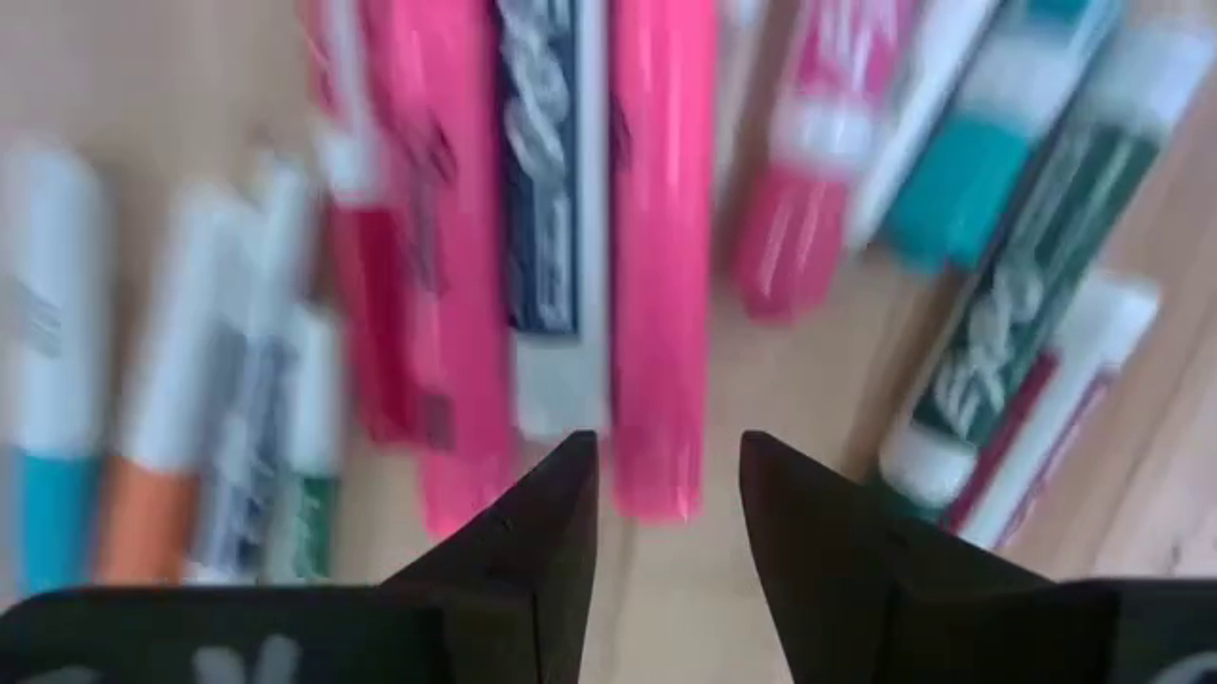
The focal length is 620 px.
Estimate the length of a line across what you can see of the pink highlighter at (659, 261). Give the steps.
Real size ~ 1.6 cm
Edges: (617, 261), (708, 261)
Apparent size = 708 - 617 = 91 px
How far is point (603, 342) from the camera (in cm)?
10.6
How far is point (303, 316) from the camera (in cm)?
10.7
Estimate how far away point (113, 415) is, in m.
0.11
